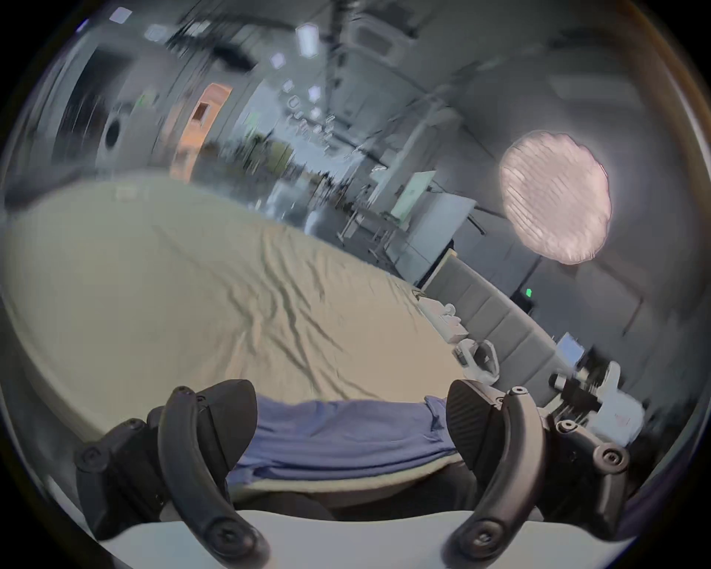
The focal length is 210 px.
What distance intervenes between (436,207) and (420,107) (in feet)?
14.876

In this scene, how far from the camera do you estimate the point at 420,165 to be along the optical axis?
18.125 feet

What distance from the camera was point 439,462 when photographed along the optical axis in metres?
0.310

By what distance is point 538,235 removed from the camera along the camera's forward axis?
3.441 ft

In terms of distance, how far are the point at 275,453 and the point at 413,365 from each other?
484 millimetres

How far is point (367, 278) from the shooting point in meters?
1.001

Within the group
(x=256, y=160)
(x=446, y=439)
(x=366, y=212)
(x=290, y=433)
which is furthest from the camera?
(x=256, y=160)

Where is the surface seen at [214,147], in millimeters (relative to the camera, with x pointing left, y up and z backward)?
(4250, 4159, -4481)

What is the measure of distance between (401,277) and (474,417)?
375.6cm

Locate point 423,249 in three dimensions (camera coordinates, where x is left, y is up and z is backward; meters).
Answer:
(-1.137, 0.600, -3.401)

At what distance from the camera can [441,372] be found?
0.652 metres

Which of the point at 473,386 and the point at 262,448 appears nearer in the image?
the point at 473,386

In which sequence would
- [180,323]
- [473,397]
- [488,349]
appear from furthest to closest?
[488,349] → [180,323] → [473,397]

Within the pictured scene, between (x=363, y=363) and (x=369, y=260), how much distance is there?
302.7cm

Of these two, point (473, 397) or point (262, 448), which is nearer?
point (473, 397)

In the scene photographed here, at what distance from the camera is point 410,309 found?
3.275 ft

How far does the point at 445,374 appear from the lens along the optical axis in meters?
0.653

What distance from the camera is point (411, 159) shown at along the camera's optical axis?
5373 mm

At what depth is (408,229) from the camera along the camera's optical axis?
4.327 meters

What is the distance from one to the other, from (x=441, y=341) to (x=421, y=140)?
6401mm

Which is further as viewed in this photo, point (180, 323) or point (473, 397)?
point (180, 323)

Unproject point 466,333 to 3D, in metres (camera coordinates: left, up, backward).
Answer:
(-0.590, -0.258, -1.012)

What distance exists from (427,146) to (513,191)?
18.183 ft
